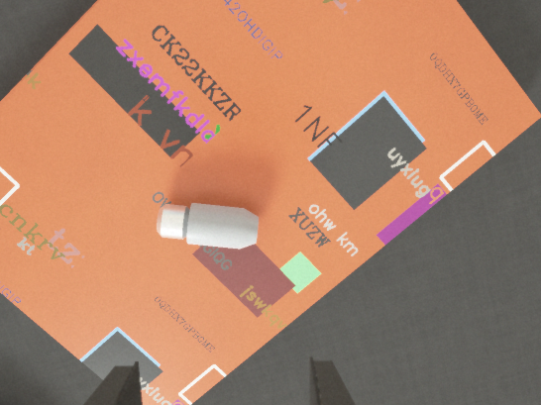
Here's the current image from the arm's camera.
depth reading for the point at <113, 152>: 21.8 centimeters
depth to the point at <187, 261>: 23.4 centimeters
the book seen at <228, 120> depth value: 21.6 centimeters
